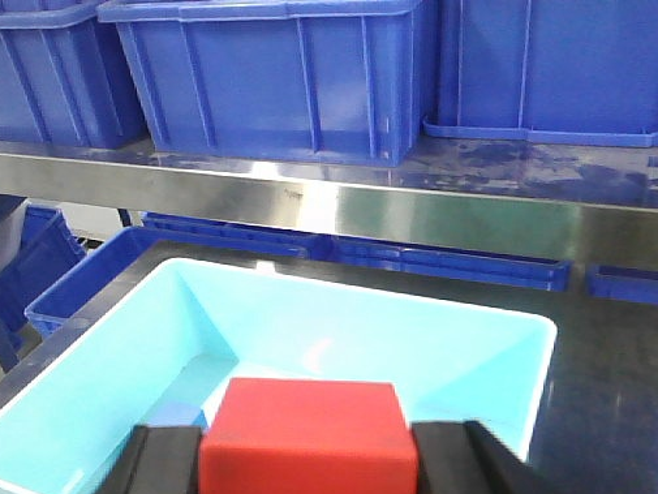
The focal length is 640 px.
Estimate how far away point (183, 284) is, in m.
0.545
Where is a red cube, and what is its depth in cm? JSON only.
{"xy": [308, 462], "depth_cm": 9.7}
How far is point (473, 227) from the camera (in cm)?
58.0
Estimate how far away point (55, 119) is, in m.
0.794
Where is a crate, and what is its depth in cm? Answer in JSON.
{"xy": [265, 78], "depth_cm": 66.9}
